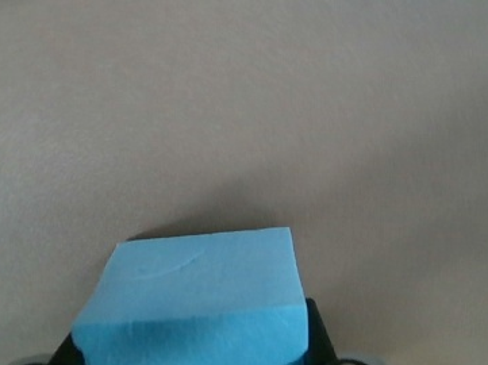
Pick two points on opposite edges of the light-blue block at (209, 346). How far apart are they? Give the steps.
True size: about 5.2 cm
Edges: (85, 358), (307, 338)
Size in pixels = sqrt((307 - 85)^2 + (358 - 338)^2) = 223 px
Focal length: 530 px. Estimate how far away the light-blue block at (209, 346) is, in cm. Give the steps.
Distance = focal length * true size / size in pixels = 530 * 5.2 / 223 = 12.4 cm
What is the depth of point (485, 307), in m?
0.19
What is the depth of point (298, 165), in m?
0.18
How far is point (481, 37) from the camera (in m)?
0.18
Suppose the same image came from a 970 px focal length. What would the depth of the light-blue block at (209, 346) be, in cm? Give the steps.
Distance = focal length * true size / size in pixels = 970 * 5.2 / 223 = 22.6 cm
